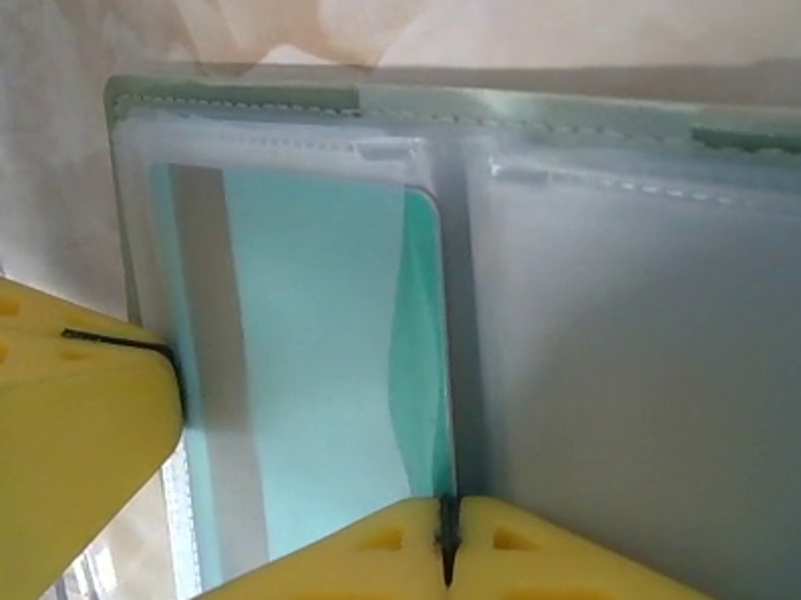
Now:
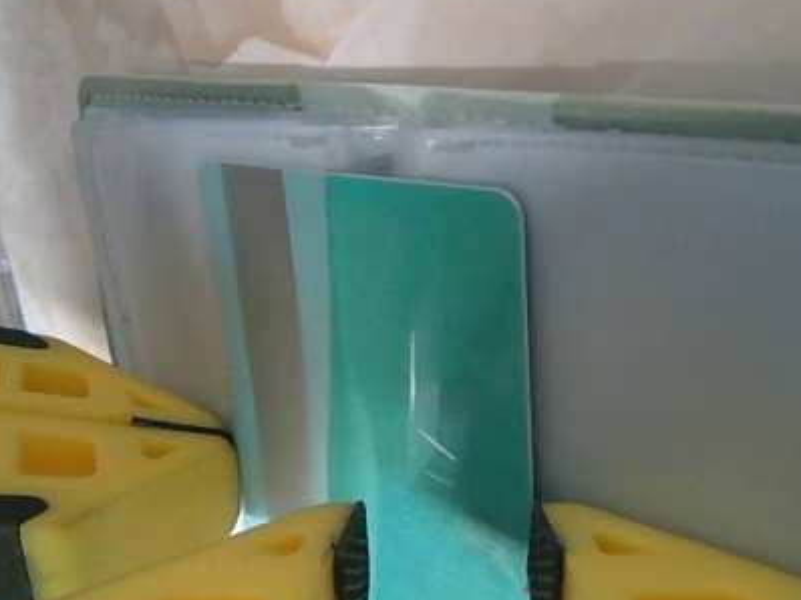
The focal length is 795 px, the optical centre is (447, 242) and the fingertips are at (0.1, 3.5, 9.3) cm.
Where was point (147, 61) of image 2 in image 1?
[162, 66]
